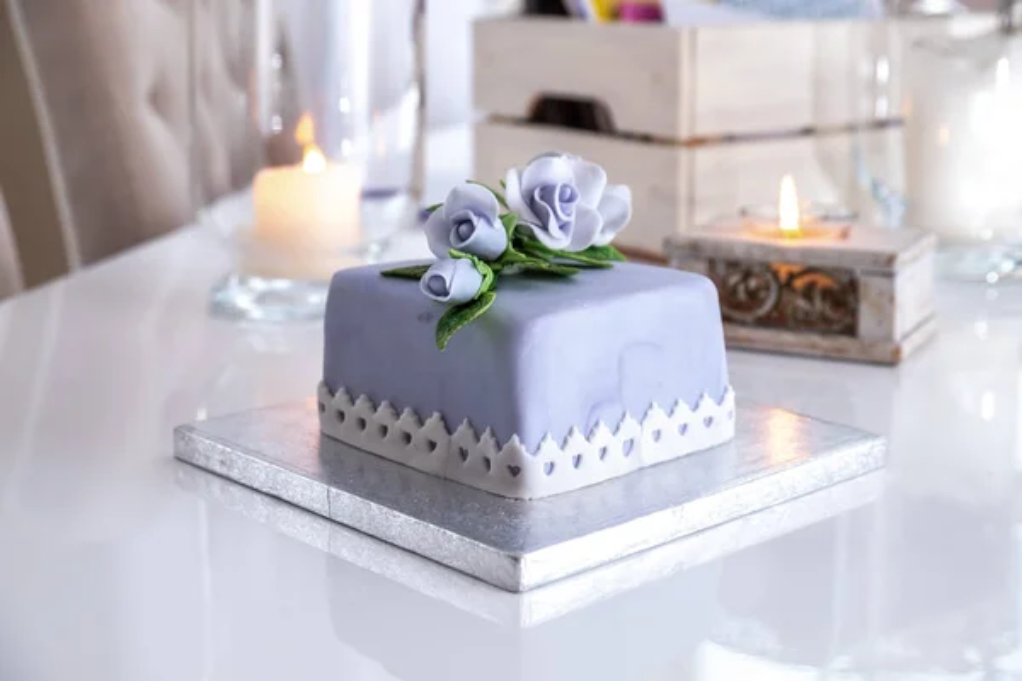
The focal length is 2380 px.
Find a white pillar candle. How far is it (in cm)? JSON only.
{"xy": [304, 217], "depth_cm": 144.2}
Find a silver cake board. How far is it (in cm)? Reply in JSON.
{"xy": [542, 521], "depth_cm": 103.3}
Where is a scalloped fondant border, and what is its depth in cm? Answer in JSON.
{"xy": [515, 453], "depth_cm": 105.3}
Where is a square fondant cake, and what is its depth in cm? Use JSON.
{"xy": [530, 377], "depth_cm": 105.0}
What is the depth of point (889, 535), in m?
1.07
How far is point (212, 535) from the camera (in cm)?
106.9
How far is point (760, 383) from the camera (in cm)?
131.7
